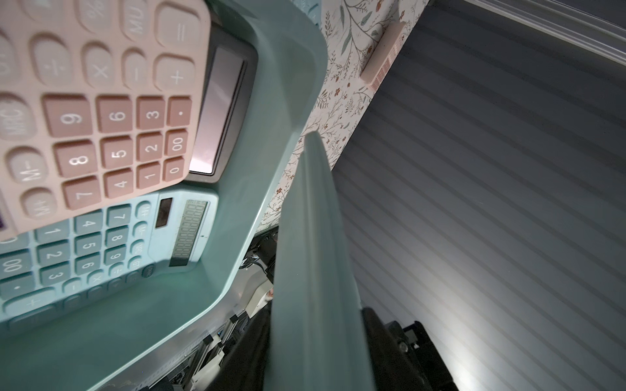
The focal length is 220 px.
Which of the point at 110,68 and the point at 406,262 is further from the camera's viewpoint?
the point at 406,262

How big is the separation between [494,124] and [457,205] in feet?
0.70

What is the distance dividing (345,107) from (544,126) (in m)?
0.47

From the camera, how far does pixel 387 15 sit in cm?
42.5

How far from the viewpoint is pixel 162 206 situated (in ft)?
0.62

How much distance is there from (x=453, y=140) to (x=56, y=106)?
0.73 meters

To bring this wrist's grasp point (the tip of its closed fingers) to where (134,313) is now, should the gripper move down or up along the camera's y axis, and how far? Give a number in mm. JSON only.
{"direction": "down", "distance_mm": 57}

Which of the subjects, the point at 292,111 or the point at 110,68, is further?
the point at 292,111

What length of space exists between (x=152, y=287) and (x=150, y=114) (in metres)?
0.19

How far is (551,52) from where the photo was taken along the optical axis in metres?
0.49

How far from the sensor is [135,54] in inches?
3.99

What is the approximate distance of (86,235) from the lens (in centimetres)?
15.4

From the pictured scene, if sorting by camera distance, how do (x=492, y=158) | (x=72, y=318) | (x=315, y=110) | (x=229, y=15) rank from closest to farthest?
1. (x=229, y=15)
2. (x=72, y=318)
3. (x=315, y=110)
4. (x=492, y=158)

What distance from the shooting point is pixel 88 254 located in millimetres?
162

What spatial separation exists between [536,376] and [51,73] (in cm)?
101.7

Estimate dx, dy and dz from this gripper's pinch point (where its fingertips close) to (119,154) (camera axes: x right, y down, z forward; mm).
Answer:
(-106, -72, 26)

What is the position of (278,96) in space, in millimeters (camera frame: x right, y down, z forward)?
(-26, -70, 166)

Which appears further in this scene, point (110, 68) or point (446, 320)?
point (446, 320)

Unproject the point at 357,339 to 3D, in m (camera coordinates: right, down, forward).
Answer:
(0.013, 0.039, 0.064)

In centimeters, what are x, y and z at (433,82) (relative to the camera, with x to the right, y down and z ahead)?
(33.8, -29.6, 61.3)

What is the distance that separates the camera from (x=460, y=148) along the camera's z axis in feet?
1.99

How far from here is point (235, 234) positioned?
8.79 inches

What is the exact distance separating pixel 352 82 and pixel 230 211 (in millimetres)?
399

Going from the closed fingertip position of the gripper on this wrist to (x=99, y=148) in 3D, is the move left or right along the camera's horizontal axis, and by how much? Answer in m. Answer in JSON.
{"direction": "left", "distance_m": 0.110}

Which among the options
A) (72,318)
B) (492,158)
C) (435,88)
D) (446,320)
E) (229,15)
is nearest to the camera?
(229,15)

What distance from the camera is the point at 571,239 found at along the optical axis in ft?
1.71

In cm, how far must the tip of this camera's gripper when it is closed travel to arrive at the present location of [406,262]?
72.7
